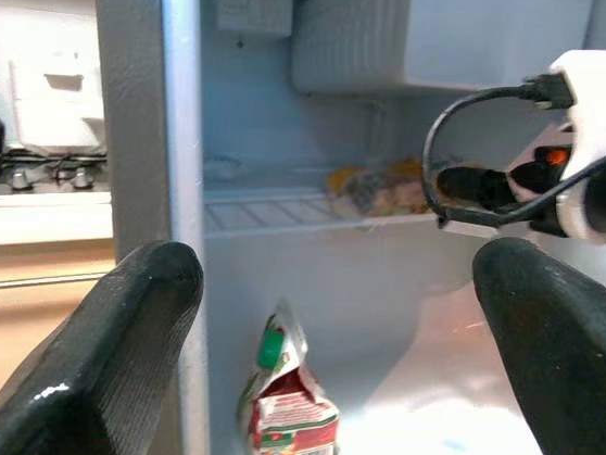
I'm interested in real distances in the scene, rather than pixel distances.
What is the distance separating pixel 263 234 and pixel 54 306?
1.353 feet

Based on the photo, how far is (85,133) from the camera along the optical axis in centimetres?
78.2

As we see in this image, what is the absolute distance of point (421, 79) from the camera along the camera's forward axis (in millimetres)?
337

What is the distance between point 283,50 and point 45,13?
0.61 meters

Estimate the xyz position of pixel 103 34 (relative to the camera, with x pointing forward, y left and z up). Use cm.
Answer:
(17.9, 8.2, 8.0)

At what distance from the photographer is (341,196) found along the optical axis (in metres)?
0.41

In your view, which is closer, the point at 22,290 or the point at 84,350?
the point at 84,350

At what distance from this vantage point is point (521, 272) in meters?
0.08

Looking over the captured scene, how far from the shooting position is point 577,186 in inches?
9.34

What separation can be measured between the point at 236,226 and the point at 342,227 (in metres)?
0.09

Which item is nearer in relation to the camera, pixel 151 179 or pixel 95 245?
pixel 151 179

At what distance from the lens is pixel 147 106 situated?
18.3 cm

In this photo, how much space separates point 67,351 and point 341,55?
15.87 inches

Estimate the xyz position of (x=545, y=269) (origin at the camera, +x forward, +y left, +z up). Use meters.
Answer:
(0.078, -0.043, -0.008)

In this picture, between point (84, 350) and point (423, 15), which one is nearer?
point (84, 350)

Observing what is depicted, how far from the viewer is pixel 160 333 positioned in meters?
0.08

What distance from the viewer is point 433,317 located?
47.1 cm
